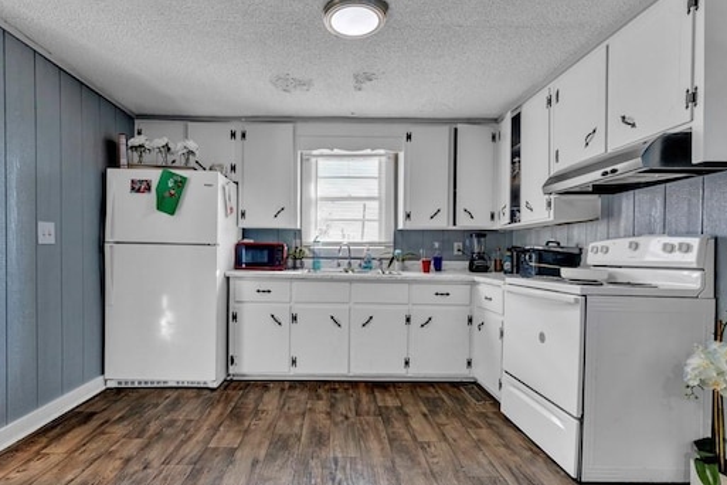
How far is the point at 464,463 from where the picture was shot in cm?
205

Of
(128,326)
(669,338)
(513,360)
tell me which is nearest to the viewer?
(669,338)

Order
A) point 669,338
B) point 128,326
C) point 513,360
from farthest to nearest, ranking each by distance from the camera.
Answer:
point 128,326 → point 513,360 → point 669,338

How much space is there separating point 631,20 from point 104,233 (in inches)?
135

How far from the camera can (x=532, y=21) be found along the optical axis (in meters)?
2.18

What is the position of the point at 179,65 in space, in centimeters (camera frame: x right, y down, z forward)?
(-115, -110, 262)

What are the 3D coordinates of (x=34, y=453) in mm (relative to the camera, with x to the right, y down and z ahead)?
(-1644, 1052, 2012)

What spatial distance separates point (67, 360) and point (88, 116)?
1.65m

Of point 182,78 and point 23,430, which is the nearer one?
point 23,430

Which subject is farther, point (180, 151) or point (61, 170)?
point (180, 151)

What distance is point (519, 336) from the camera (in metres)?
2.47

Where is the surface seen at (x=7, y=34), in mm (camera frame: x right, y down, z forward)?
(-1849, -1076, 2137)

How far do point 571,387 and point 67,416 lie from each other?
9.29ft

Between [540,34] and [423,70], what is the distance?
687 millimetres

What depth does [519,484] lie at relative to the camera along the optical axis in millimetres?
1883

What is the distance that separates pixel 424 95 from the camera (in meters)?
3.16

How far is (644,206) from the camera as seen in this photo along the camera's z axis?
2.38 m

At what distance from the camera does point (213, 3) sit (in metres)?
1.96

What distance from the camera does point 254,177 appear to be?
363 cm

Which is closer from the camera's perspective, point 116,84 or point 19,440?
point 19,440

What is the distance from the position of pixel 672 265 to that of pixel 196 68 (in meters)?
2.82

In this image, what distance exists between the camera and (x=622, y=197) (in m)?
2.56

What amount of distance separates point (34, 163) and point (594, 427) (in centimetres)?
315
